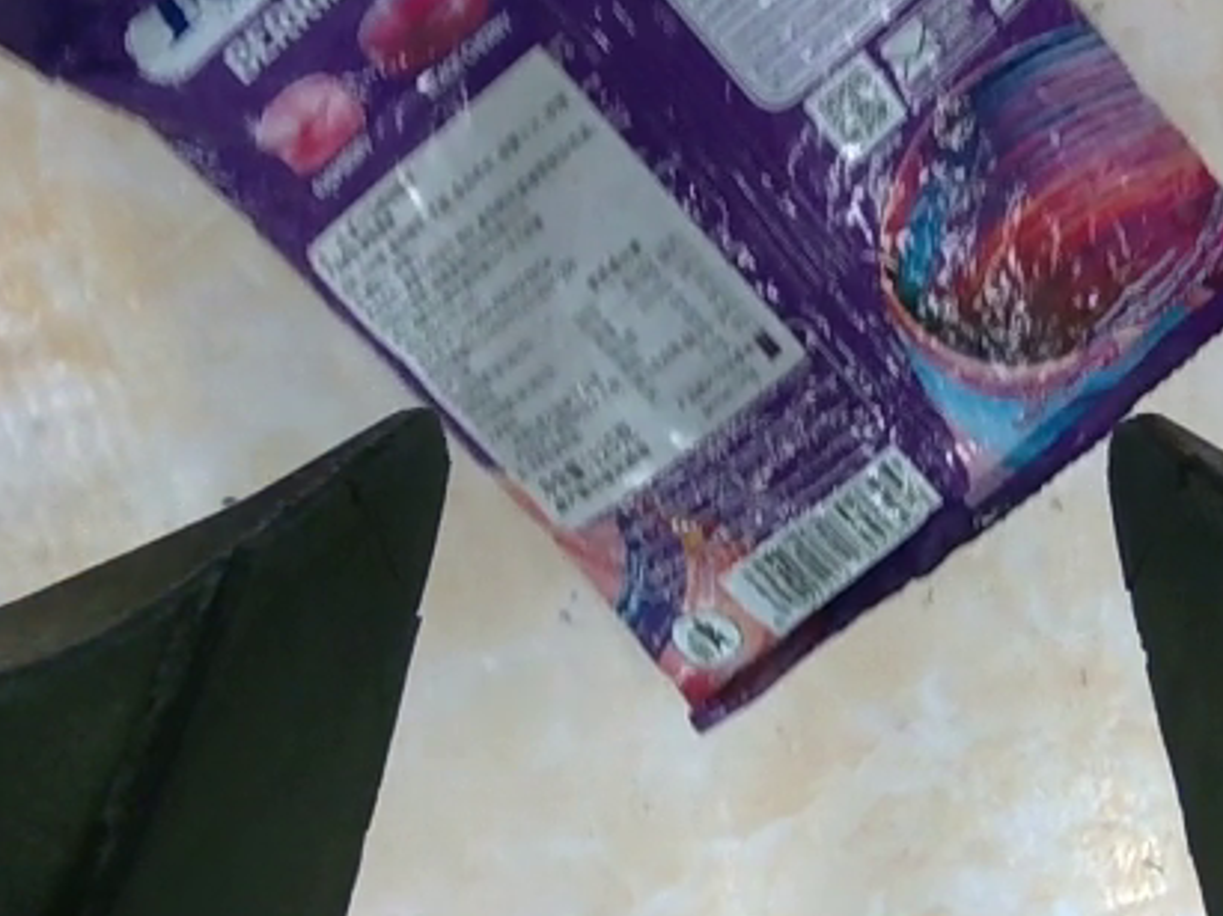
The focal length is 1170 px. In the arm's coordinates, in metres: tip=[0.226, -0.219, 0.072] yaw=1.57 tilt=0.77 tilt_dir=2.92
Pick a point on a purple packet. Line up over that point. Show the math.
Purple packet: pixel (614, 40)
Where the gripper would land: (744, 402)
Error right in the image ≈ -0.019 m
Error up in the image ≈ 0.053 m
Image right, in the arm's axes = (cos(yaw), sin(yaw)) = (cos(1.57), sin(1.57)) = (0.001, 1.000)
Image up, in the arm's axes = (-sin(yaw), cos(yaw)) = (-1.000, 0.001)
Move = error right * image right + error up * image up = -0.019 * (0.001, 1.000) + 0.053 * (-1.000, 0.001) = (-0.053, -0.019) m
Target = tip + move = (0.226, -0.219) + (-0.053, -0.019) = (0.173, -0.238) m
Length of the move = sqrt((-0.053)^2 + (-0.019)^2) = 0.056 m
Lined up to begin with (within 0.02 m)? 0.056 >= 0.02, so no
